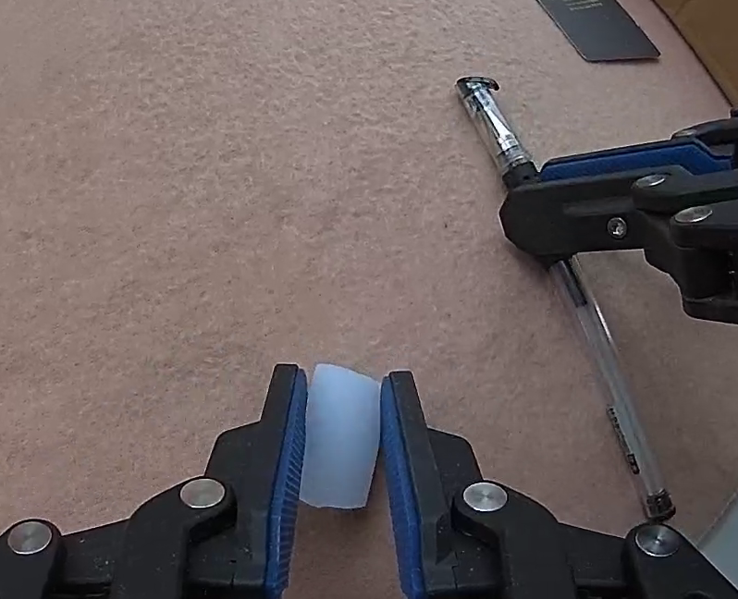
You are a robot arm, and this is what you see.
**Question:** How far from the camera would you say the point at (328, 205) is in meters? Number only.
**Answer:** 0.148

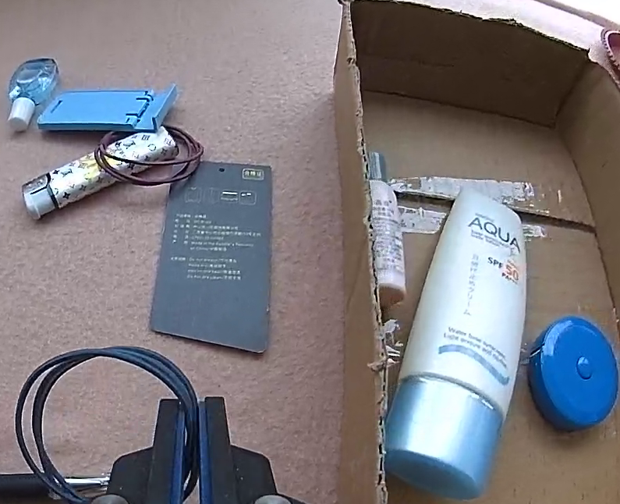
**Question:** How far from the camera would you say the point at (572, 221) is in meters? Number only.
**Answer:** 0.248

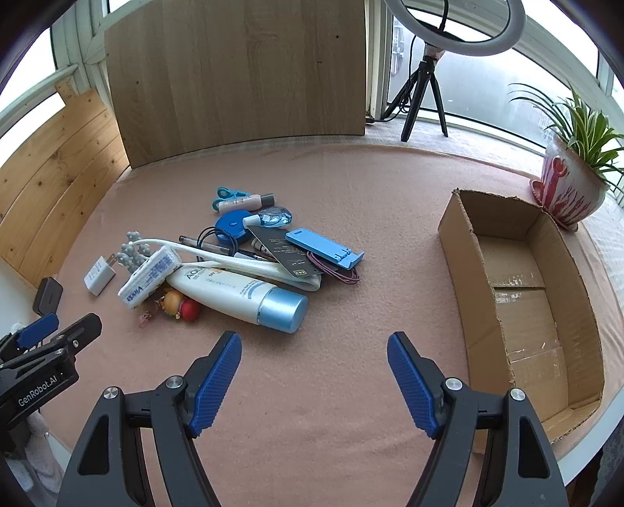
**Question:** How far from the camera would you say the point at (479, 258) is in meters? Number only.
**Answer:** 0.164

